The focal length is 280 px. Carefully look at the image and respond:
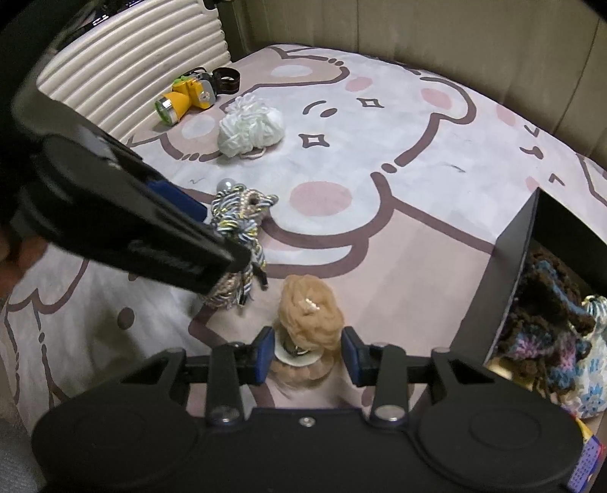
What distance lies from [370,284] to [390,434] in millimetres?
147

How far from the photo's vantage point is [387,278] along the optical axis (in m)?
0.194

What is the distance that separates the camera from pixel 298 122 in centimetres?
28.4

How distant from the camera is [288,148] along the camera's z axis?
0.866 feet

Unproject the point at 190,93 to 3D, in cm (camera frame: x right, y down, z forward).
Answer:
(-16.3, -23.4, 31.0)

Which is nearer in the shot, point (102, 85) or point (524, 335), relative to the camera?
point (524, 335)

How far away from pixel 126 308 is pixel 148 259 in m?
0.165

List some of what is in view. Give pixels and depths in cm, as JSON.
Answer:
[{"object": "tan hair puff", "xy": [309, 317], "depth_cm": 13.5}]

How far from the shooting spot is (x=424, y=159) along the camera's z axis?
24.3cm

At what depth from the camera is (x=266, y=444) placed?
1.85 inches

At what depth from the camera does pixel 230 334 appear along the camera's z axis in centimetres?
18.5

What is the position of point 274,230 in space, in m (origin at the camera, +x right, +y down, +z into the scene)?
(-0.027, -0.027, 0.220)

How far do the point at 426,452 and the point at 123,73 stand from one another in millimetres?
513

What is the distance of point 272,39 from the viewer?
1.456 ft

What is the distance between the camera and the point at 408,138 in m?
0.258

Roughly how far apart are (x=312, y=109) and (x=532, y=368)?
32.4 cm

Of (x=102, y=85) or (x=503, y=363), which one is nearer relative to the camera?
(x=503, y=363)

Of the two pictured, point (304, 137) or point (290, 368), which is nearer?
point (290, 368)
